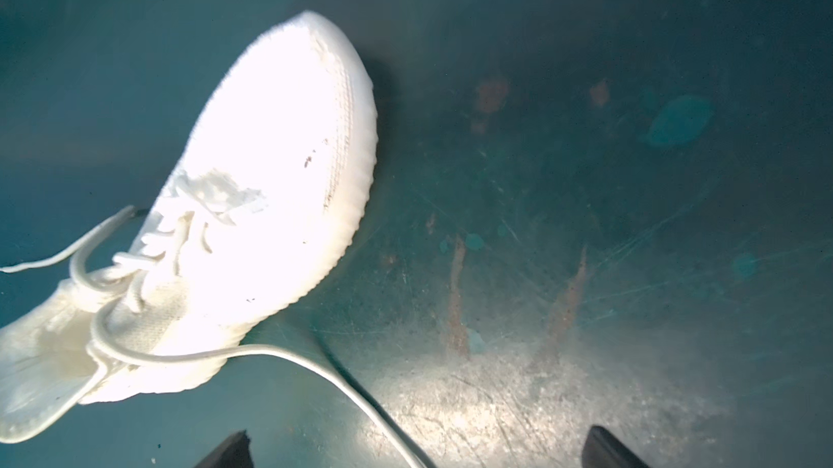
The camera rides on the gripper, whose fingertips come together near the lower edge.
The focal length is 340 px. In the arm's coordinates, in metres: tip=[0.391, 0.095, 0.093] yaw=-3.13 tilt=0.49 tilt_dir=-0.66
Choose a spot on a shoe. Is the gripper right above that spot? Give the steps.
Shoe: at (252, 222)
Spot straight below the gripper: (469, 338)
Offset right in the image ≈ -0.098 m
Offset up in the image ≈ 0.052 m
Image right, in the arm's axes = (cos(yaw), sin(yaw)) = (cos(-3.13), sin(-3.13)) = (-1.000, -0.012)
Image up, in the arm's axes = (-sin(yaw), cos(yaw)) = (0.012, -1.000)
Move = offset right · image right + offset up · image up = -0.098 · (-1.000, -0.012) + 0.052 · (0.012, -1.000) = (0.099, -0.051) m
New position = tip + move = (0.391, 0.095) + (0.099, -0.051) = (0.490, 0.044) m
Distance to move = √(0.099² + (-0.051)²) = 0.111 m
Lined up (within 0.02 m)? 0.111 ≥ 0.02, so no
